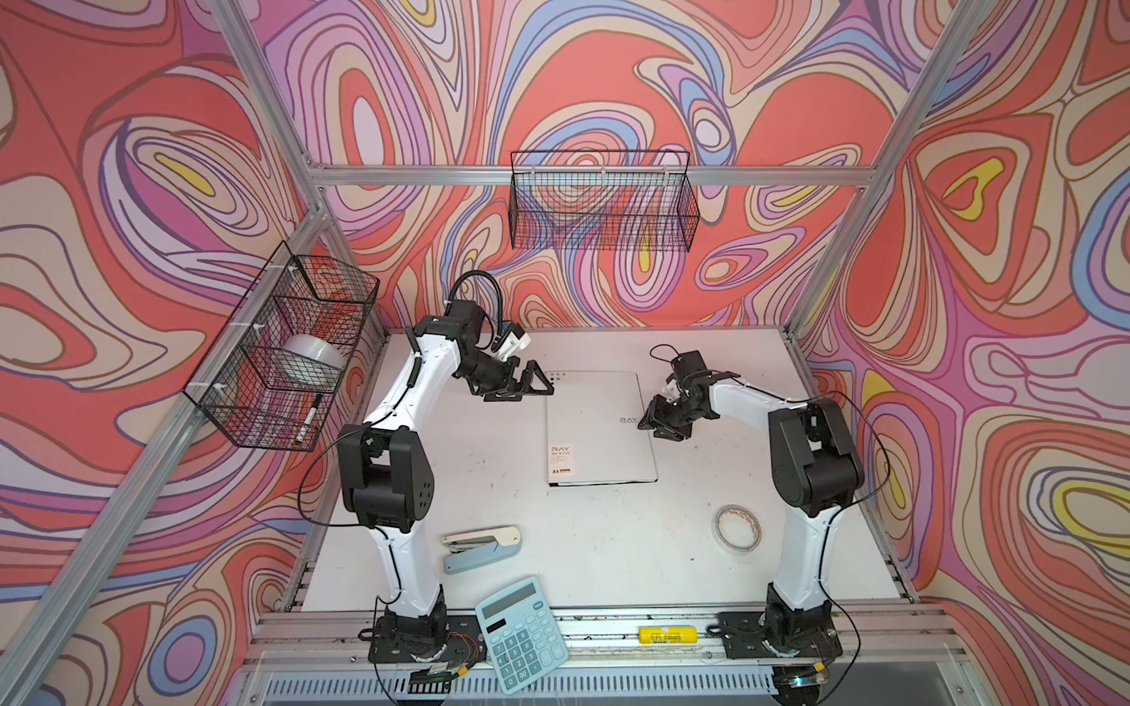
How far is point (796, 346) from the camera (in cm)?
127.4
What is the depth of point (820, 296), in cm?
116.3
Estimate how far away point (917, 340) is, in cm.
82.6
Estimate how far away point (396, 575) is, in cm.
58.4
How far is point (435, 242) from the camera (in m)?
1.070
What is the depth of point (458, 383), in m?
0.716
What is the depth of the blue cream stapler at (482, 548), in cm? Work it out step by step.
Edge pixels: (445, 554), (520, 543)
True size ≈ 14.6 cm
Size in the image = √((520 - 445)² + (554 - 543)²) = 76 px
Focal length ≈ 430 px
Depth = focal length × true size / size in the image = 430 × 14.6 / 76 = 82.6 cm
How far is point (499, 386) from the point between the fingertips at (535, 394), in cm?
10.5
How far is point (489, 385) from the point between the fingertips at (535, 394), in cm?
11.5
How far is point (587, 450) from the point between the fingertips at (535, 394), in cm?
20.4
